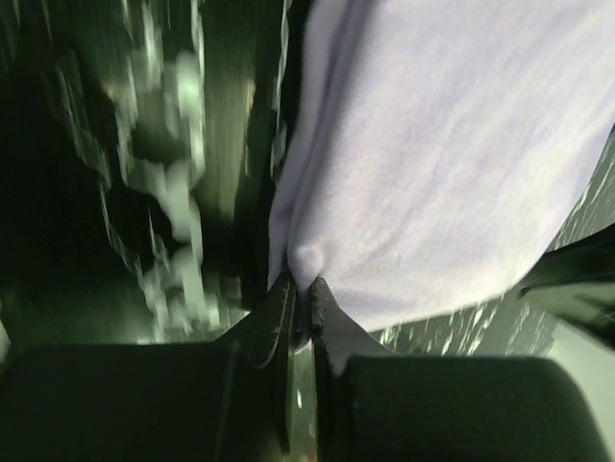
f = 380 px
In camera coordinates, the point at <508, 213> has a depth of 23.2 centimeters.
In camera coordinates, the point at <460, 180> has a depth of 18.5 centimeters.
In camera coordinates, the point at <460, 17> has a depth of 14.2 centimeters.
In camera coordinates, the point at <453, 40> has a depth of 14.4 centimeters.
